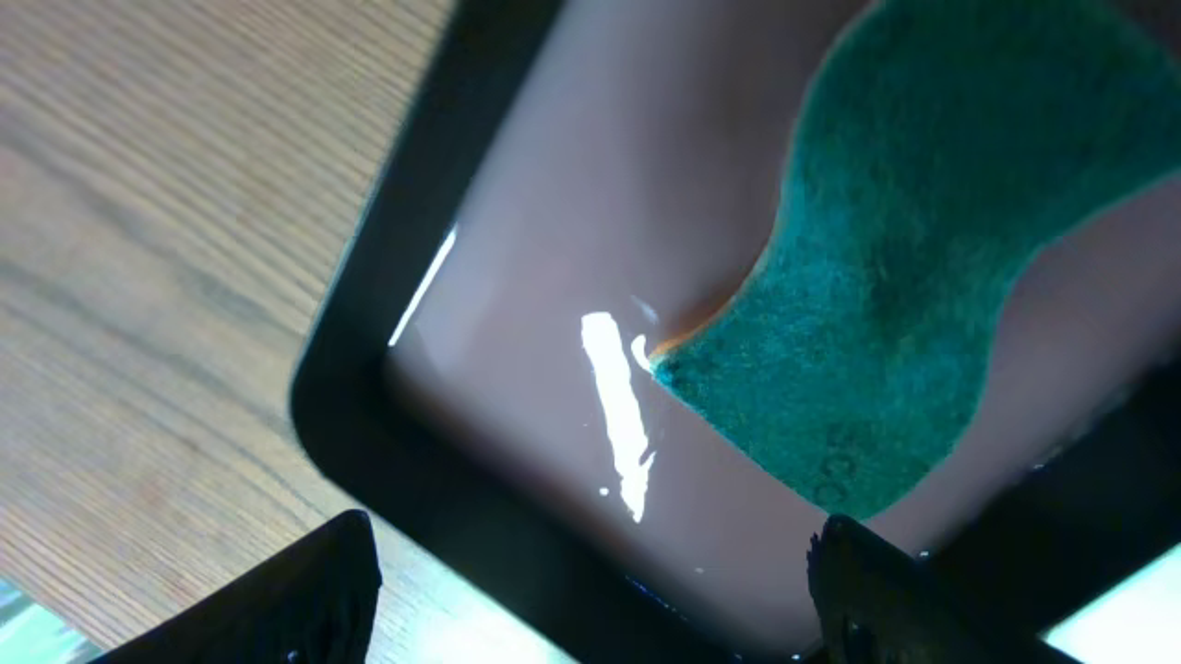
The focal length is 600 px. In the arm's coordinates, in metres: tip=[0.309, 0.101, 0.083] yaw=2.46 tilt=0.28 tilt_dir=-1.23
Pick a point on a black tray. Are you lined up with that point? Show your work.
Black tray: at (1084, 522)
Where the gripper would land: (652, 389)
Offset right in the image ~ 0.106 m
Offset up in the image ~ -0.024 m
Image right, in the arm's axes = (cos(yaw), sin(yaw)) = (cos(2.46), sin(2.46)) = (-0.777, 0.630)
Image up, in the arm's axes = (-sin(yaw), cos(yaw)) = (-0.630, -0.777)
Move = offset right * image right + offset up * image up = 0.106 * (-0.777, 0.630) + (-0.024) * (-0.630, -0.777) = (-0.067, 0.085) m
New position = tip + move = (0.309, 0.101) + (-0.067, 0.085) = (0.242, 0.186) m
Distance to move = sqrt((-0.067)**2 + 0.085**2) = 0.108 m
Lined up (within 0.02 m)? 0.108 >= 0.02, so no
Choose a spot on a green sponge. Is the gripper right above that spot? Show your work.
Green sponge: at (990, 120)
Where the gripper would land: (652, 389)
Offset right in the image ~ 0.065 m
Offset up in the image ~ 0.067 m
Image right, in the arm's axes = (cos(yaw), sin(yaw)) = (cos(2.46), sin(2.46)) = (-0.777, 0.630)
Image up, in the arm's axes = (-sin(yaw), cos(yaw)) = (-0.630, -0.777)
Move = offset right * image right + offset up * image up = 0.065 * (-0.777, 0.630) + 0.067 * (-0.630, -0.777) = (-0.093, -0.011) m
New position = tip + move = (0.309, 0.101) + (-0.093, -0.011) = (0.216, 0.090) m
Distance to move = sqrt((-0.093)**2 + (-0.011)**2) = 0.094 m
Lined up (within 0.02 m)? 0.094 >= 0.02, so no
